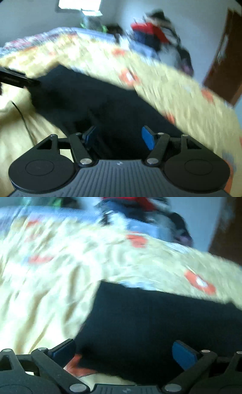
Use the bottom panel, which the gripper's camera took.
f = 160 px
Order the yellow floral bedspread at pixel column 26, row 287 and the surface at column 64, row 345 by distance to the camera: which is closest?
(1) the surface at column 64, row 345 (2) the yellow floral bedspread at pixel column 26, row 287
1
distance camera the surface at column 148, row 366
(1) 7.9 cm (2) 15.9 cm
2
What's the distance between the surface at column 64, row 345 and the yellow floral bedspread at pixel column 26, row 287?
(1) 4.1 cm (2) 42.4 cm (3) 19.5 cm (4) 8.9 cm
3
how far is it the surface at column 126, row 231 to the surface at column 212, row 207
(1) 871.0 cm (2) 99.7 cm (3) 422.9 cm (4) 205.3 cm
4
